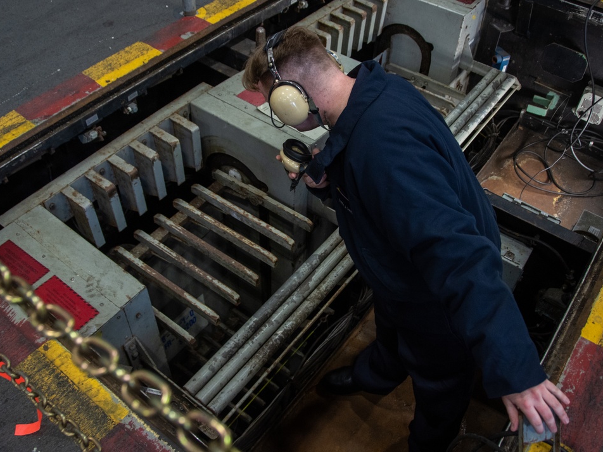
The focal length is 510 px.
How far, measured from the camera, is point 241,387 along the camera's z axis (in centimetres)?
176

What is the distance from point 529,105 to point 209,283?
7.56ft

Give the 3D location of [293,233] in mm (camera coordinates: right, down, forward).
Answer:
(-40, 36, 2556)

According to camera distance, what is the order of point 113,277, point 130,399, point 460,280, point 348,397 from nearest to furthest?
point 130,399
point 460,280
point 113,277
point 348,397

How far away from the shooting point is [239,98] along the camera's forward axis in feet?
7.77

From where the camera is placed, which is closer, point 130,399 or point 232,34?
point 130,399

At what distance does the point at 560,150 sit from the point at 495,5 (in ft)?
3.14

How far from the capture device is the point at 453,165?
1473 mm

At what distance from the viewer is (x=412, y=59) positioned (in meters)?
3.18

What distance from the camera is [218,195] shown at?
8.32ft

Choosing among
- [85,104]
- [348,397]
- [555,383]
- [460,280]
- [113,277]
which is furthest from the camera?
[348,397]

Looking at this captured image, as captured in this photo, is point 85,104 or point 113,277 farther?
point 85,104

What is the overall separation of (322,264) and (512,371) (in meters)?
1.03

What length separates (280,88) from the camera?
153 centimetres

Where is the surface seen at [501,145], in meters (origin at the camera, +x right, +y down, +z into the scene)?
(1.26, -0.50, 3.21)

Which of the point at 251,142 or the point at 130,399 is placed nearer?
the point at 130,399

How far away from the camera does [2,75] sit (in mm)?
2152

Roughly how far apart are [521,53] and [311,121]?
202 centimetres

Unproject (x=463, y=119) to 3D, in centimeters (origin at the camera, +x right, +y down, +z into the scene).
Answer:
(81, -53, 256)

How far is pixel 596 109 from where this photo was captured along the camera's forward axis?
2876 mm

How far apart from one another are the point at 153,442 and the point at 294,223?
1.31 m

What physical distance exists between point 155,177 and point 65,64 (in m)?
0.61

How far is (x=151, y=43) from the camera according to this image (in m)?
2.35
